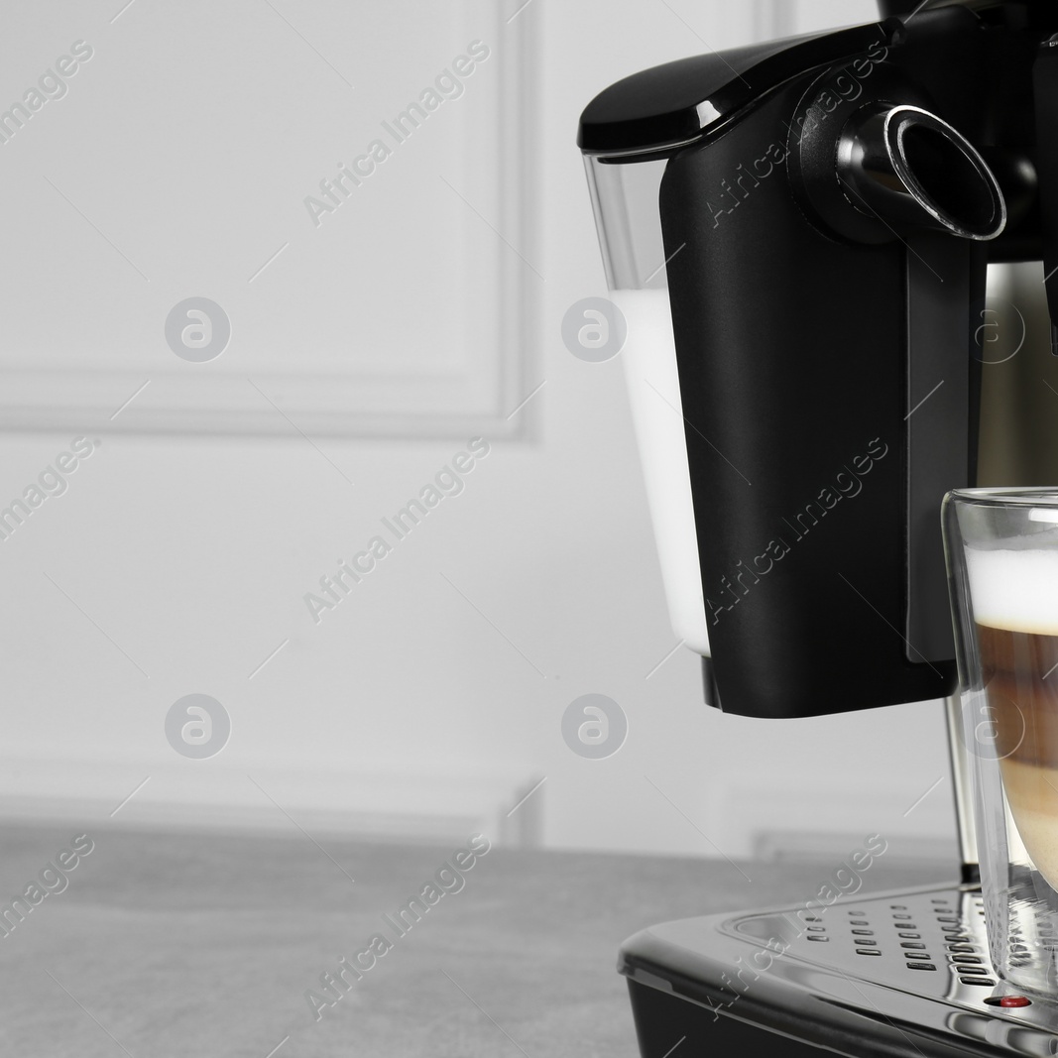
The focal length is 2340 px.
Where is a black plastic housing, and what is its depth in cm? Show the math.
Position in the image: (814, 423)
Edge pixels: (776, 90), (848, 709)
Apparent size = sqrt((848 - 776)^2 + (709 - 90)^2) = 623 px
Actual size ≈ 14.0 cm
Depth = focal length * actual size / apparent size = 2340 * 14.0 / 623 = 52.6 cm
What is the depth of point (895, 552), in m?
0.535
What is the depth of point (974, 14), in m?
0.533
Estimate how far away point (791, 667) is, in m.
0.526
